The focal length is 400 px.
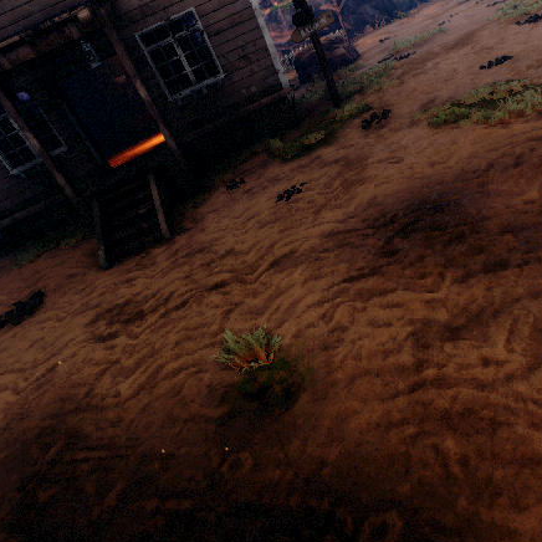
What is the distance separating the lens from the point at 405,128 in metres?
6.63

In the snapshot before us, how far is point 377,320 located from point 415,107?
5.91 m

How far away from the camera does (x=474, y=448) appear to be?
80.9 inches

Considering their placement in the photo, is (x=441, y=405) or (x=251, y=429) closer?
(x=441, y=405)

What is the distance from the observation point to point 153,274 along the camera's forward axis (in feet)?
19.2

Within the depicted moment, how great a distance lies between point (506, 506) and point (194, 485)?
69.5 inches

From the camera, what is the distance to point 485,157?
4.59 metres

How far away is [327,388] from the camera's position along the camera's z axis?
2.79 meters

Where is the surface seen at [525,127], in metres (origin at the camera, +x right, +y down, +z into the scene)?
(3.28, -1.85, 4.80)

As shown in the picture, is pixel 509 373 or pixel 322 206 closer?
pixel 509 373

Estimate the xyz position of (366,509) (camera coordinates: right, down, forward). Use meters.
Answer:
(0.49, 1.19, 2.08)

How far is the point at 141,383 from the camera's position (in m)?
3.82

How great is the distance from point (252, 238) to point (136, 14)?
21.0 feet

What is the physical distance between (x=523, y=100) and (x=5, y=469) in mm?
7412

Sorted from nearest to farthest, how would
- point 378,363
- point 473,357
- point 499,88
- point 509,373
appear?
point 509,373 < point 473,357 < point 378,363 < point 499,88

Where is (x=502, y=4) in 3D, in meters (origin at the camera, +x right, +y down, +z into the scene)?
(8.28, -9.51, 12.95)

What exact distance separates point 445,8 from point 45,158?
848 inches

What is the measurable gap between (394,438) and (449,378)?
503 mm

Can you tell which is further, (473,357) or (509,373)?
(473,357)

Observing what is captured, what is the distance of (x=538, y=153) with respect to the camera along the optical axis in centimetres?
416

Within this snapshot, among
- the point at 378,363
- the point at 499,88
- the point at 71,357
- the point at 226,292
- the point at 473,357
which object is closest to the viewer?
the point at 473,357

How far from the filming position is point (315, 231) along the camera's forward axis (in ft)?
15.7

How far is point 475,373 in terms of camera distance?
93.8 inches
